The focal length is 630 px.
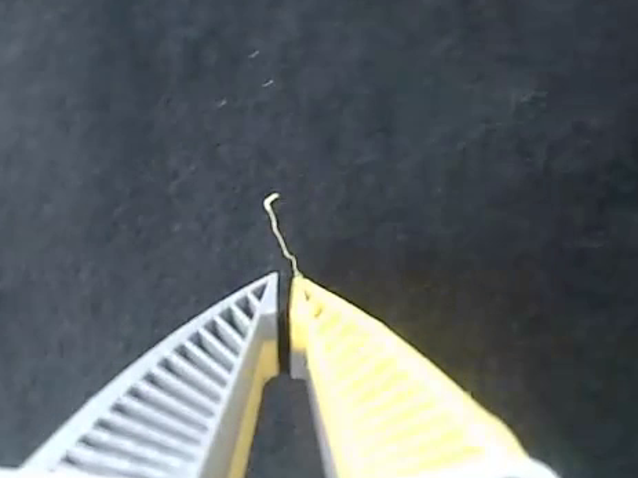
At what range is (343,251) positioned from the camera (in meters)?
0.135

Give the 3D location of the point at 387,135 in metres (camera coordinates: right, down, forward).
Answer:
(0.015, -0.022, 0.133)

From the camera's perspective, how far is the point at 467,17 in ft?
0.426

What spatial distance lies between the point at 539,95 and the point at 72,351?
0.119 m

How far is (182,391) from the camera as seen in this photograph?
0.095 meters

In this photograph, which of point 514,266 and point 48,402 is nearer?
point 514,266

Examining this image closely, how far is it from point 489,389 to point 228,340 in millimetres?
55

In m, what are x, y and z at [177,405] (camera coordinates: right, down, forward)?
(-0.020, 0.024, 0.092)

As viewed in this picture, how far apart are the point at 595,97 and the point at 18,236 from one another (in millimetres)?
134

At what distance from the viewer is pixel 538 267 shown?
5.01 inches

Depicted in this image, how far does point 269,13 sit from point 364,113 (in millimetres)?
32

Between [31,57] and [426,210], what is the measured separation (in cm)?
10.3

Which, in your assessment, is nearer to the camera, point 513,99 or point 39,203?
point 513,99

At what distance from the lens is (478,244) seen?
13.0 centimetres

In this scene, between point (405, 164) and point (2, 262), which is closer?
point (405, 164)

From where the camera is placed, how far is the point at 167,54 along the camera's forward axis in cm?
14.4

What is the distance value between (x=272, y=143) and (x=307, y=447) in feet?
0.216

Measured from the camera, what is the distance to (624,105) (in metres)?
0.124

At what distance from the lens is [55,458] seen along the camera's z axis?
0.083 m

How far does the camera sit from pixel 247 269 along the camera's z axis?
0.458ft

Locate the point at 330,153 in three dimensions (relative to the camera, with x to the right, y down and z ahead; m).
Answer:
(0.002, -0.019, 0.136)
